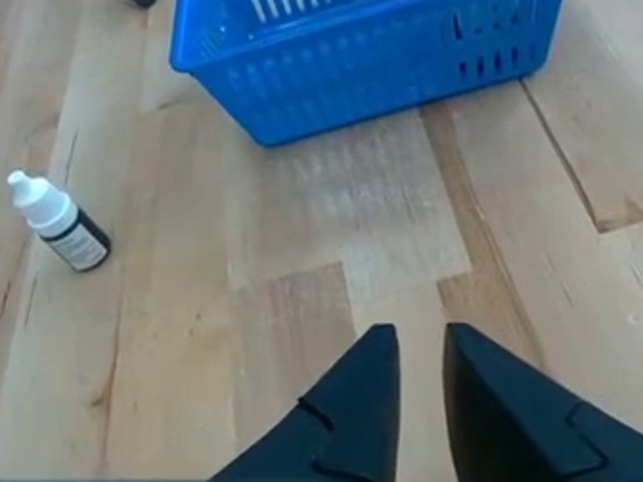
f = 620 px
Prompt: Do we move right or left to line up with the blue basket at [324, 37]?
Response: left

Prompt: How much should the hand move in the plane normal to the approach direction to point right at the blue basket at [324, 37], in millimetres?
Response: left by 29 millimetres, then up by 50 millimetres

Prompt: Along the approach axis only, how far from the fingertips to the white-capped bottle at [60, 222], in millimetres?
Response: about 125 millimetres

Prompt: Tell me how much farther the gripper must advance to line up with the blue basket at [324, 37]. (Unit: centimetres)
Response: about 14 centimetres

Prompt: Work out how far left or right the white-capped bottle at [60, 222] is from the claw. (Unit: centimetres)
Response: left by 13 centimetres

